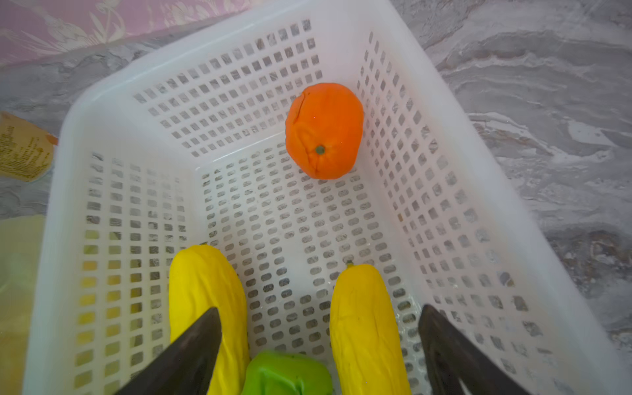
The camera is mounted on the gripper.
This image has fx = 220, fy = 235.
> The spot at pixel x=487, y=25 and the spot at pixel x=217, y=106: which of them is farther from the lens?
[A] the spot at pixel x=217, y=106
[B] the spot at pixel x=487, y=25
[B] the spot at pixel x=487, y=25
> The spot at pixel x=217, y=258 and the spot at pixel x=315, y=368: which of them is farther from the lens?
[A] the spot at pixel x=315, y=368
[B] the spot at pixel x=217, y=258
[B] the spot at pixel x=217, y=258
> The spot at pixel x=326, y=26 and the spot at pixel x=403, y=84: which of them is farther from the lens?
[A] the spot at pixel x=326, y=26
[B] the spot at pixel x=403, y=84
[A] the spot at pixel x=326, y=26
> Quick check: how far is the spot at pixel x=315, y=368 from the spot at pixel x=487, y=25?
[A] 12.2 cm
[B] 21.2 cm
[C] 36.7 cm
[C] 36.7 cm
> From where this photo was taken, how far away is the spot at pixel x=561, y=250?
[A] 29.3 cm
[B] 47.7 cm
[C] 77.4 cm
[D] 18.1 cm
[D] 18.1 cm
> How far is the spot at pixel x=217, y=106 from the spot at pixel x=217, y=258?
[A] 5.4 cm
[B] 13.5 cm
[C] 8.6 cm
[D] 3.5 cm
[B] 13.5 cm
